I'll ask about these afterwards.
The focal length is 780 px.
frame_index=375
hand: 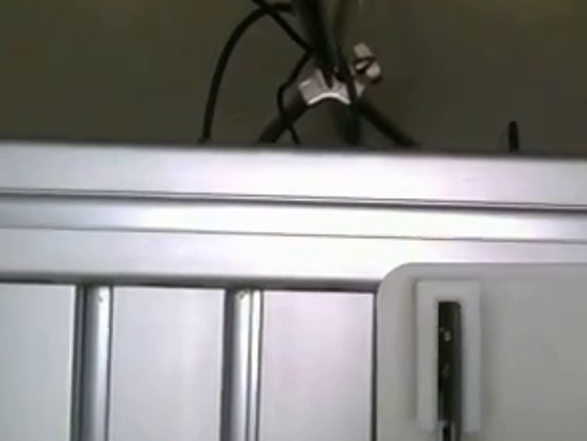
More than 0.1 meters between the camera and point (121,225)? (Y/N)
Y.
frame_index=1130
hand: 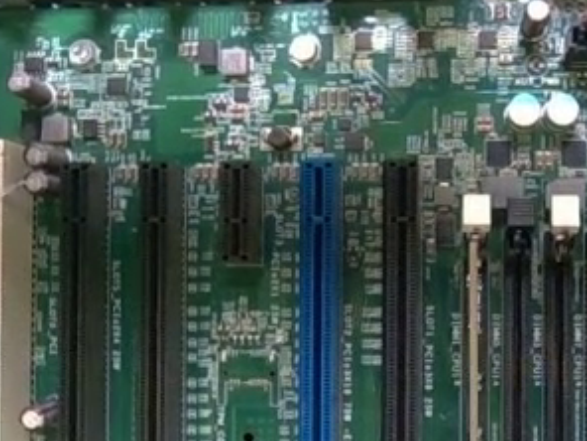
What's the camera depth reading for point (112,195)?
0.216 meters.
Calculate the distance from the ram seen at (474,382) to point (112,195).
0.106 meters.
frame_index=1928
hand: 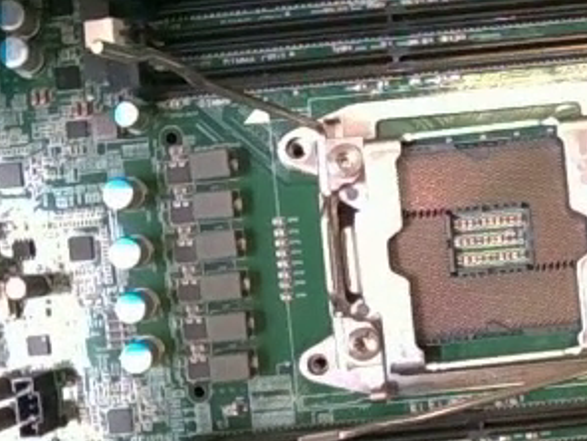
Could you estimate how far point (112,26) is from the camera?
0.198 meters.
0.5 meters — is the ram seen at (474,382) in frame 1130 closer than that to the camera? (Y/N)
Y.
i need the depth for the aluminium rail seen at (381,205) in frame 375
0.210 meters.
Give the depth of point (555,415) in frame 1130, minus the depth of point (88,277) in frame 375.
-0.031 meters.
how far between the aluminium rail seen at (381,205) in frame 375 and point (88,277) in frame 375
0.080 meters.
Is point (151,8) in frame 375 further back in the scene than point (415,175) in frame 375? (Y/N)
Y.
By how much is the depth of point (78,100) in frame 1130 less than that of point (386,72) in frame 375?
0.851 meters.
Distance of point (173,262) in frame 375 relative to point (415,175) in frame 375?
0.068 meters.
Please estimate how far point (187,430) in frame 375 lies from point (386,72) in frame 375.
0.913 meters.
